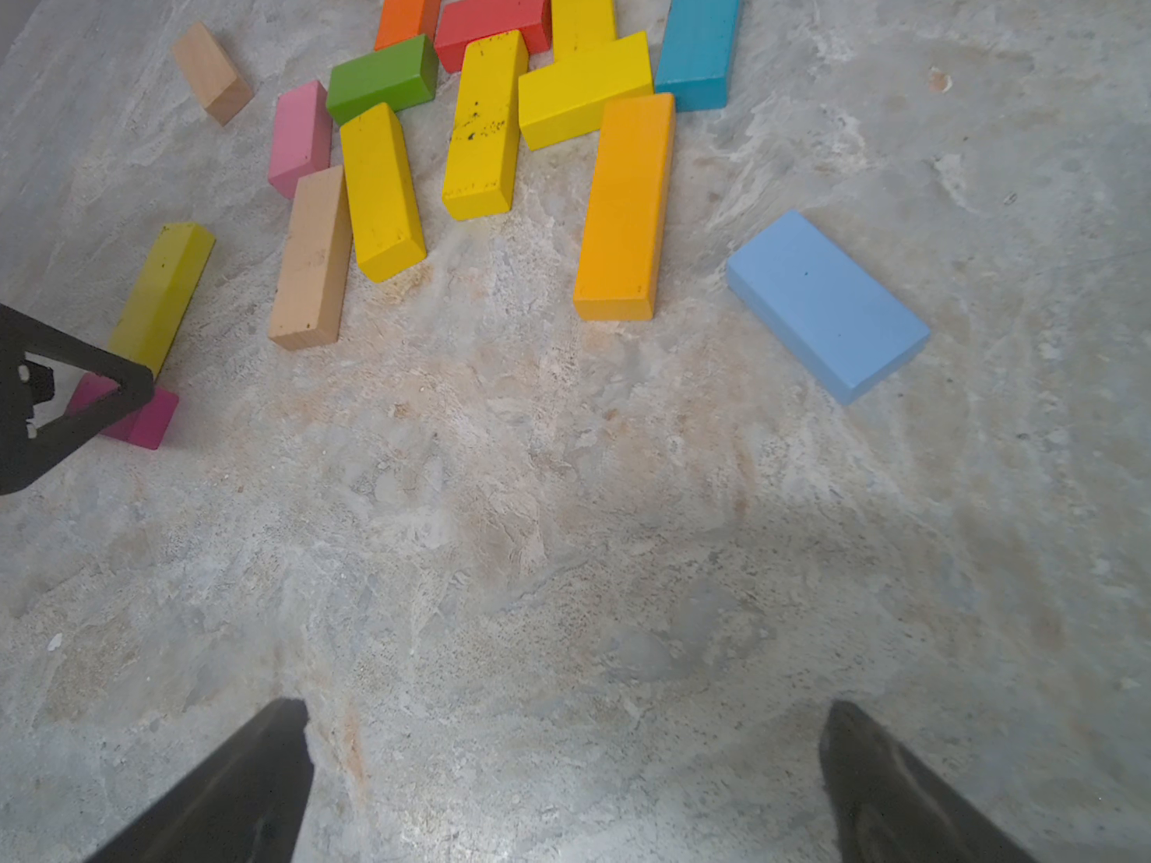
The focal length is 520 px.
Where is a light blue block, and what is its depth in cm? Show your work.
Location: (826, 305)
Opposite edges: (758, 234), (891, 372)
Span in pixels = sqrt((891 - 758)^2 + (372 - 234)^2) = 192 px
Actual span: about 6.2 cm
Distance = focal length * actual span / span in pixels = 520 * 6.2 / 192 = 16.8 cm
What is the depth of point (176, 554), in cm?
24.6
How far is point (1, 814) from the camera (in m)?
0.233
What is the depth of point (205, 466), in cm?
25.8
